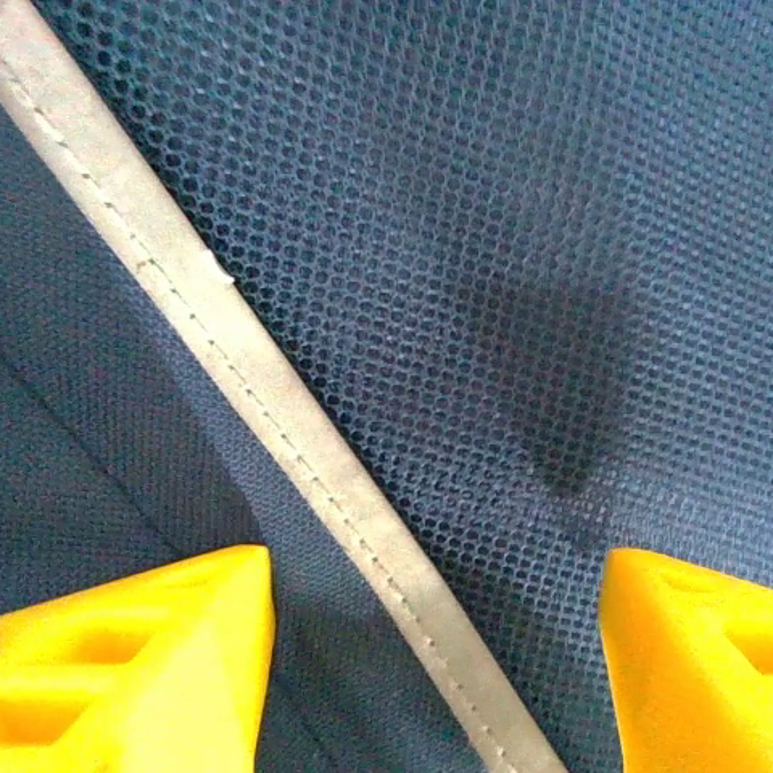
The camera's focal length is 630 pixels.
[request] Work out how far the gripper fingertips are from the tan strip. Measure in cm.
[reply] 9.0
